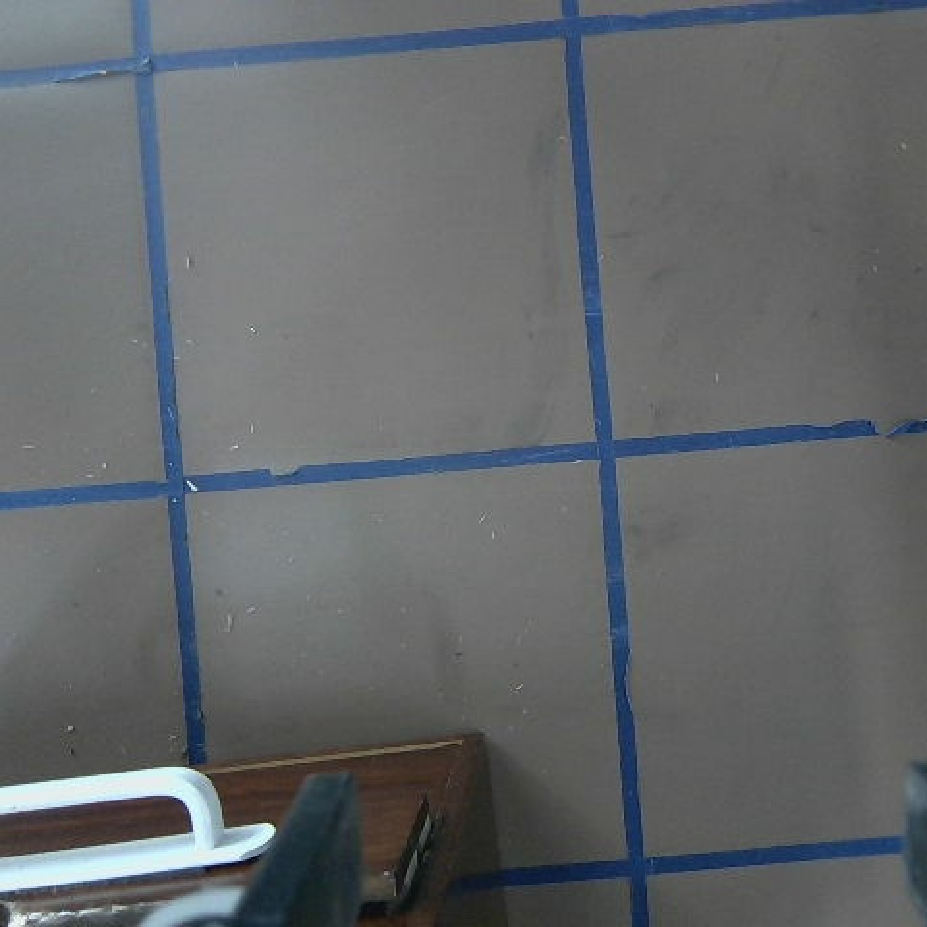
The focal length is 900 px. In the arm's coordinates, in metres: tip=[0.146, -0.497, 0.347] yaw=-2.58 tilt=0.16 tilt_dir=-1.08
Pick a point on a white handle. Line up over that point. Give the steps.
White handle: pixel (213, 844)
Spot straight below the gripper: (579, 600)
Error right in the image: about -0.158 m
Error up in the image: about -0.086 m
Image right, in the arm's axes = (cos(yaw), sin(yaw)) = (cos(-2.58), sin(-2.58)) = (-0.846, -0.533)
Image up, in the arm's axes = (-sin(yaw), cos(yaw)) = (0.533, -0.846)
Move = error right * image right + error up * image up = -0.158 * (-0.846, -0.533) + (-0.086) * (0.533, -0.846) = (0.088, 0.157) m
Goal = tip + move = (0.146, -0.497) + (0.088, 0.157) = (0.234, -0.340) m
Length of the move = sqrt(0.088^2 + 0.157^2) = 0.180 m
Lined up already (within 0.02 m)? 0.180 >= 0.02, so no
